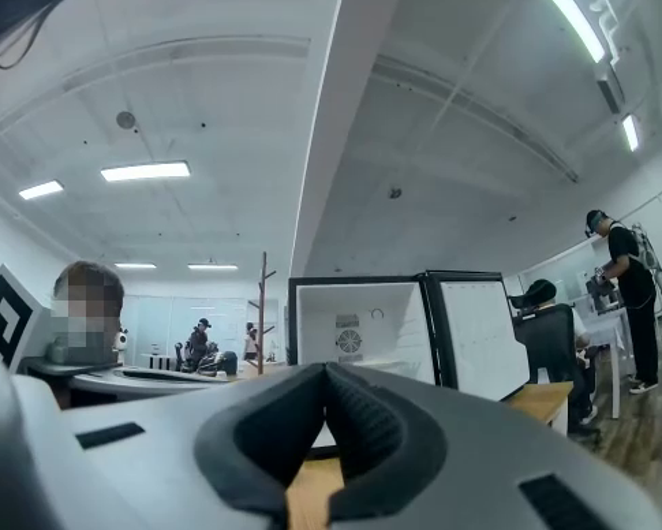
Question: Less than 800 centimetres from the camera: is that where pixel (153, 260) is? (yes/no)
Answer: yes

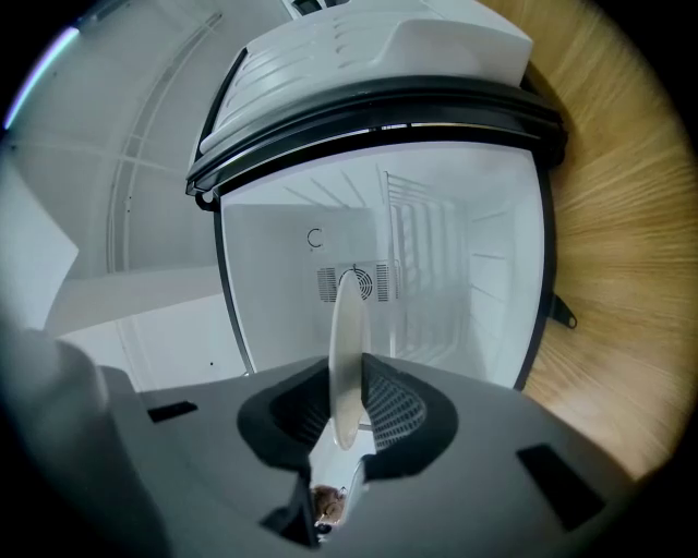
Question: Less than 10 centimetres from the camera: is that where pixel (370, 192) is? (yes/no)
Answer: no

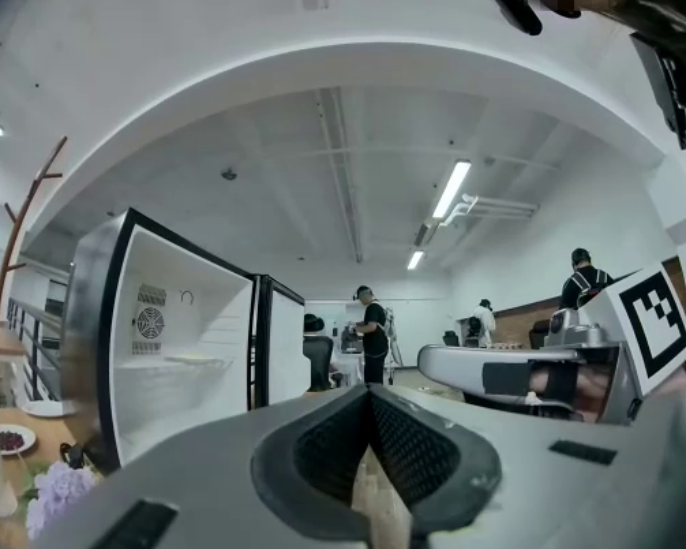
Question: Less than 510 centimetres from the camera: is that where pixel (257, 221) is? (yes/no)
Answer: yes

